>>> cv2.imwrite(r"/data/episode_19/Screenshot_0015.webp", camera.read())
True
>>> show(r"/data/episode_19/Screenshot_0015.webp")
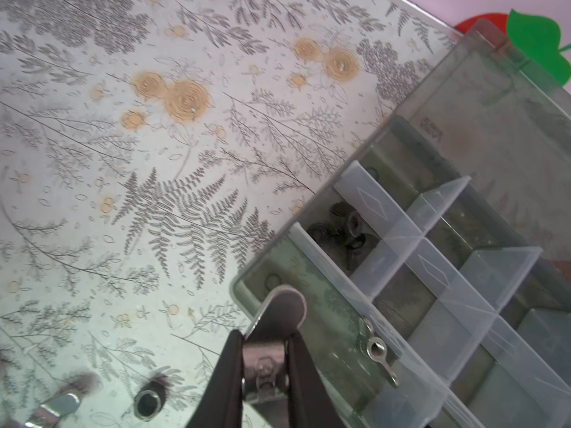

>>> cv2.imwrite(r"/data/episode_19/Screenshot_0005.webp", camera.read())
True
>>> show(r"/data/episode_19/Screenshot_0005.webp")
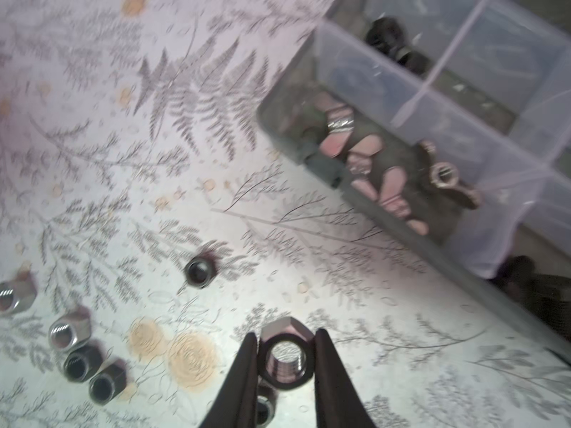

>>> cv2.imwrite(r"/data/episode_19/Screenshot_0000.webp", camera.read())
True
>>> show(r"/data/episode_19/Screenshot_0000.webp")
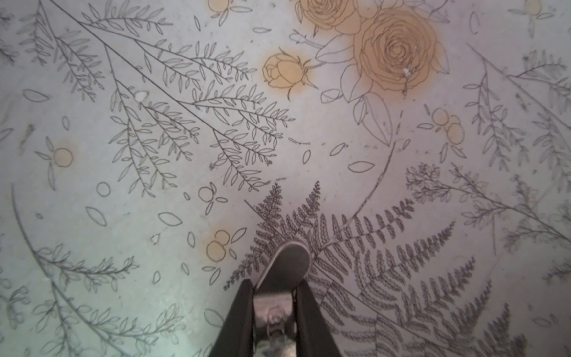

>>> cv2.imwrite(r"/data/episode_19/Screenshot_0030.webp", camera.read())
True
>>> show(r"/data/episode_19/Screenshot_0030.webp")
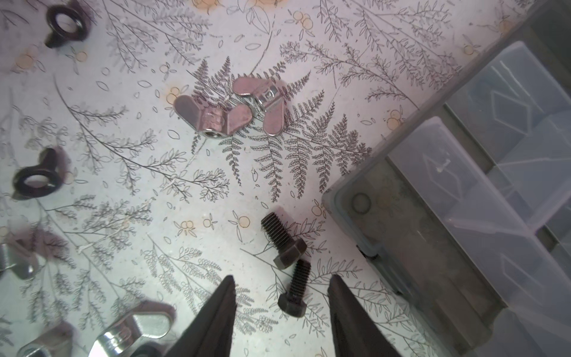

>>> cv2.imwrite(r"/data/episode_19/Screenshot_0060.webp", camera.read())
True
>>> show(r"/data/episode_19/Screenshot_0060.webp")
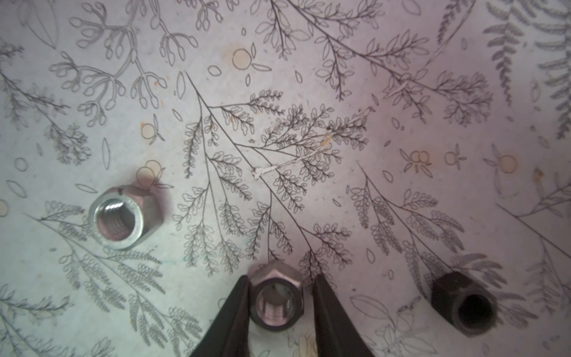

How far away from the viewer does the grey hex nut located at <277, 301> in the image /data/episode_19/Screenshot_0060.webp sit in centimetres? 9.8 centimetres
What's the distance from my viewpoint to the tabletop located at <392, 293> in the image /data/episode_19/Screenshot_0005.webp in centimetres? 18.0 centimetres
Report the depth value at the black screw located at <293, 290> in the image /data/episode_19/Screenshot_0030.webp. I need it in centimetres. 13.8 centimetres
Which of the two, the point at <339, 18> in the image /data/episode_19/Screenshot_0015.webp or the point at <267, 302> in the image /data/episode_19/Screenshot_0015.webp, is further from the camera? the point at <339, 18> in the image /data/episode_19/Screenshot_0015.webp
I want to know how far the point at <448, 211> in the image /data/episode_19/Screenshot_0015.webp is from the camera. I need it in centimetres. 24.7 centimetres
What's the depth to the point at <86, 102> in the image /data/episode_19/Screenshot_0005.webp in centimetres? 21.4 centimetres
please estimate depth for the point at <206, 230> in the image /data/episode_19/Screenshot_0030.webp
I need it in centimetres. 15.1 centimetres
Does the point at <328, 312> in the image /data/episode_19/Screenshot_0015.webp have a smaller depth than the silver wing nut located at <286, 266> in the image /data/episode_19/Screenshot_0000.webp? nope
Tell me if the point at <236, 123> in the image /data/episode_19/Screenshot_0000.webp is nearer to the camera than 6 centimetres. nope
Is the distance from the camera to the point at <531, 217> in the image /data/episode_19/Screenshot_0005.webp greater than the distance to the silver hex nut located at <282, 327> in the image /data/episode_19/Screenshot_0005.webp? yep
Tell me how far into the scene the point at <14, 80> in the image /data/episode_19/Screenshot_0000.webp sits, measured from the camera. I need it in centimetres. 9.3 centimetres
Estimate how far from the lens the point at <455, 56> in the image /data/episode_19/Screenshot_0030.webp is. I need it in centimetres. 17.2 centimetres
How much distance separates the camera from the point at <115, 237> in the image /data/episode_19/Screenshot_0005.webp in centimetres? 20.2 centimetres
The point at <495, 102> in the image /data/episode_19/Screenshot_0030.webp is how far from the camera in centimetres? 13.2 centimetres
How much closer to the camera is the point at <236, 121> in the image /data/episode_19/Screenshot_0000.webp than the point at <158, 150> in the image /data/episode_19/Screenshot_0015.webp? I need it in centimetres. 12.3 centimetres
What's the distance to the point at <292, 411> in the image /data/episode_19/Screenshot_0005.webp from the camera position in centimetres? 18.0 centimetres
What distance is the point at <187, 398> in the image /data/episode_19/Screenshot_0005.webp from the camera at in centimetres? 18.7 centimetres
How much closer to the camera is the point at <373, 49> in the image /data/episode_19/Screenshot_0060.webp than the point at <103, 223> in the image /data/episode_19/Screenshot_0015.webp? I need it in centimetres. 11.2 centimetres
